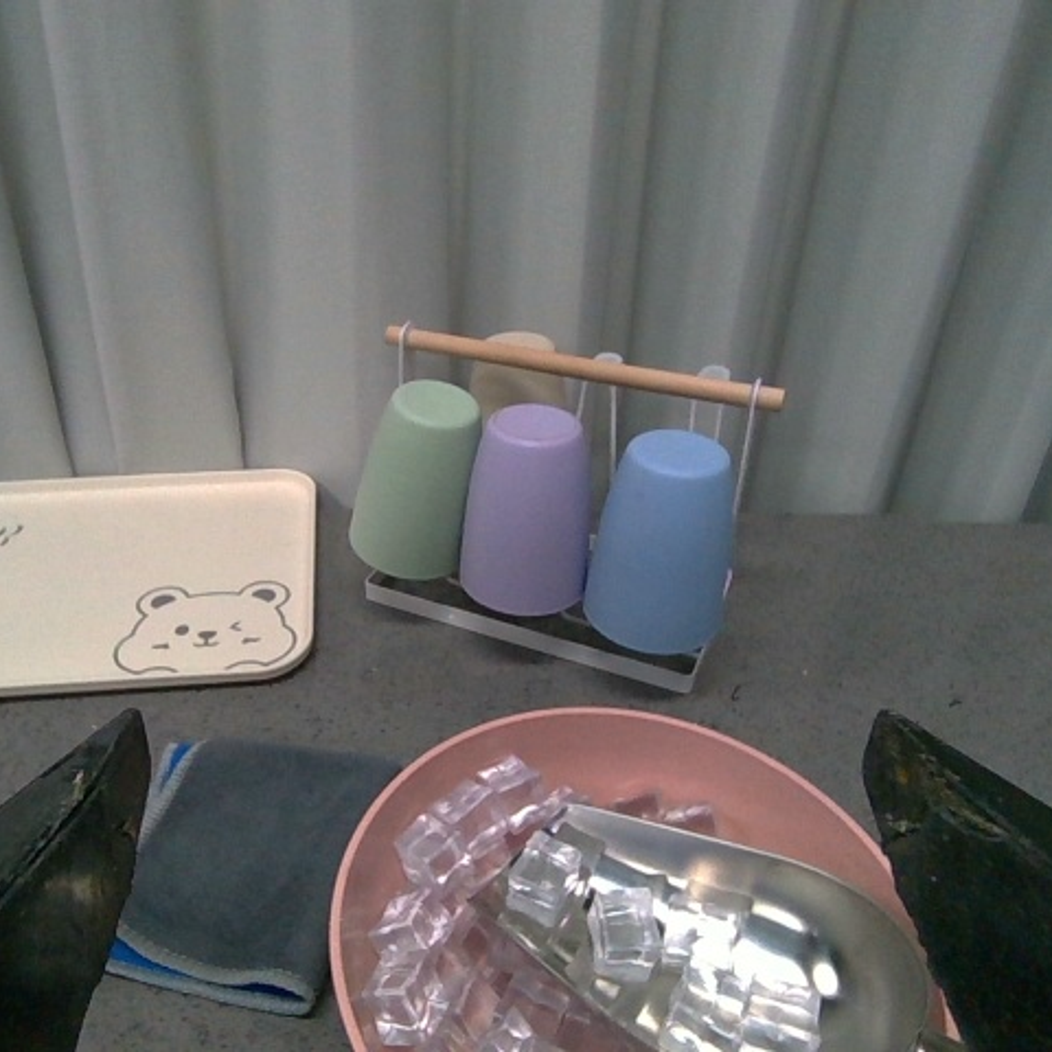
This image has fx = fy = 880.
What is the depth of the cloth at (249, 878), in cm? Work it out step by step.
True span ~ 13.1 cm
Edges: (219, 1000), (282, 745)
Span in pixels = sqrt((282 - 219)**2 + (1000 - 745)**2) = 263 px
Depth = focal length * true span / span in pixels = 880 * 13.1 / 263 = 43.8 cm
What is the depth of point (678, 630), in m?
0.473
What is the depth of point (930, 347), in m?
0.663
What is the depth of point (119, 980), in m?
0.375
